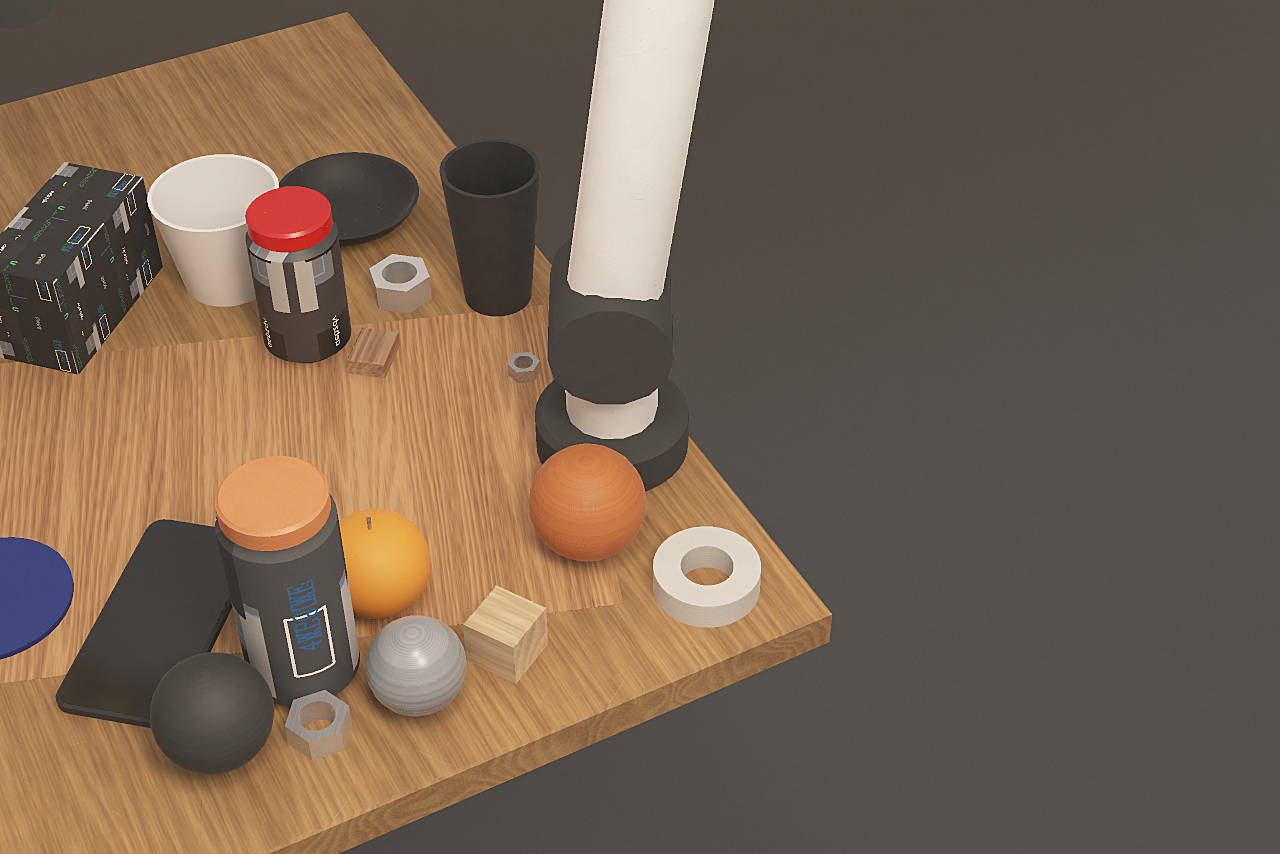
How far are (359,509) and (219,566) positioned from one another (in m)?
0.097

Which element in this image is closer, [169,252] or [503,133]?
[169,252]

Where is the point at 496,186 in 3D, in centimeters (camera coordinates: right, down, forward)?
(-10.0, -16.8, 132.2)

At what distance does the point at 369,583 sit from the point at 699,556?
20.3 cm

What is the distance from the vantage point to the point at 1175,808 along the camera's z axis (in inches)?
76.62

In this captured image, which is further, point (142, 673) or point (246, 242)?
point (246, 242)

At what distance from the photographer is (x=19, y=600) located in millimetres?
1139

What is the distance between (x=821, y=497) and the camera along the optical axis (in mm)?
2270

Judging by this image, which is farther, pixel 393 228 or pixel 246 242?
pixel 393 228

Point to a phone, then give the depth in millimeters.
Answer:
[149, 623], 1120 millimeters

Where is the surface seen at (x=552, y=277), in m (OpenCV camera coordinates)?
(-0.054, -0.093, 1.174)

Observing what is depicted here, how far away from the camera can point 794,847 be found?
191.2 centimetres

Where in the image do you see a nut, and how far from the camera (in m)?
(313, 712), 1.073 m

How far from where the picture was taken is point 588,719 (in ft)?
3.555

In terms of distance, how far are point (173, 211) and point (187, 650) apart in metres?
0.375

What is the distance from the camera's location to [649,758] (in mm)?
1992

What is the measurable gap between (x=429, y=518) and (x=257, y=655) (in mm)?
175

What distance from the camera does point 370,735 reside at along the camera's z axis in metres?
1.071

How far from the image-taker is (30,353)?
4.235 feet
